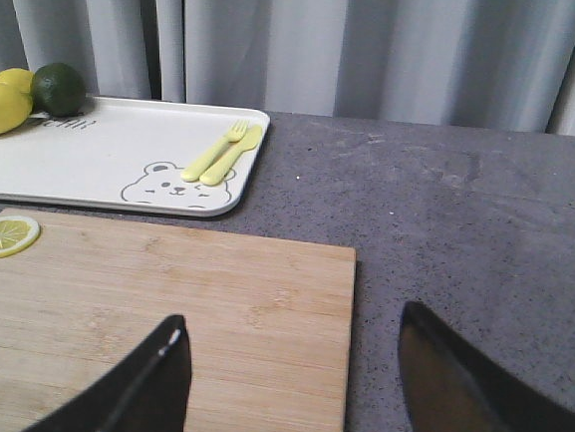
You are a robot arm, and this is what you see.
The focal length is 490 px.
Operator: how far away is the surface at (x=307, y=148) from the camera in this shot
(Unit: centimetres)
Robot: approximately 62 centimetres
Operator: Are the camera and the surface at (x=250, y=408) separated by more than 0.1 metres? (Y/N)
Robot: Y
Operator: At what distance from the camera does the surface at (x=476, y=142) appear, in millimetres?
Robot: approximately 651 millimetres
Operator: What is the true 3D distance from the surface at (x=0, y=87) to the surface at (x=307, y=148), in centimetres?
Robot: approximately 38 centimetres
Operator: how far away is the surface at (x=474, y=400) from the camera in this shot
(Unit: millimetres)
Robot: approximately 74 millimetres
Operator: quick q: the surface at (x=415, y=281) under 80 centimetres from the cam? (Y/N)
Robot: Y
